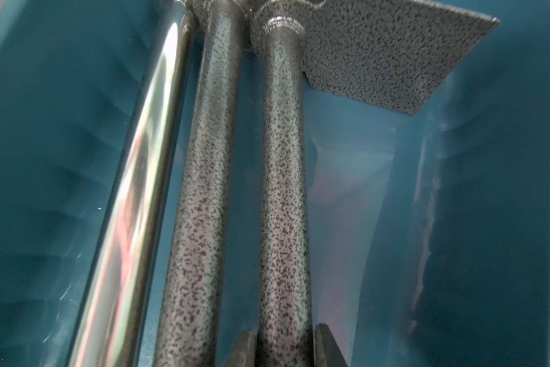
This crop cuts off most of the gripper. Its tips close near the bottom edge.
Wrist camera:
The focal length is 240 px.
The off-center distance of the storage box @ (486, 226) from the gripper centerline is 11.4 cm to the right.
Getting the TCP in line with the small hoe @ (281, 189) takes 0.2 cm to the left and 4.8 cm up.
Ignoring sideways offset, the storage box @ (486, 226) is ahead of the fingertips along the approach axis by 5.8 cm.
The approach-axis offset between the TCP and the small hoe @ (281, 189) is 3.9 cm.
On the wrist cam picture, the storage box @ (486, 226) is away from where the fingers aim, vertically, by 2.0 cm up.
